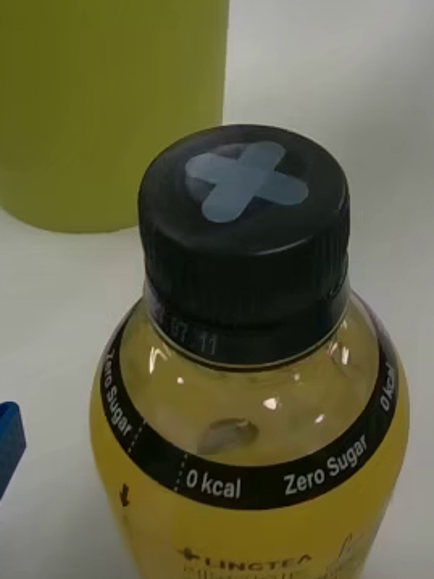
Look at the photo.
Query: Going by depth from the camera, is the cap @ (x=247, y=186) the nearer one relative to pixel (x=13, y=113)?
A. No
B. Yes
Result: B. Yes
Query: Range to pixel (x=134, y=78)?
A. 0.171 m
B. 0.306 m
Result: B. 0.306 m
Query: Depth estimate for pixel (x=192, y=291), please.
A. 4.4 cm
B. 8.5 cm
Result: B. 8.5 cm
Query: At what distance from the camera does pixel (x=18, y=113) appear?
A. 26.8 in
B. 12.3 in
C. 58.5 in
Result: B. 12.3 in
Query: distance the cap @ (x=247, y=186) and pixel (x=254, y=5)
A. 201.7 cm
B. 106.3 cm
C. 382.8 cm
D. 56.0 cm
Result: D. 56.0 cm
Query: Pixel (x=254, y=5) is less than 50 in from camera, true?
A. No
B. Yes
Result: B. Yes
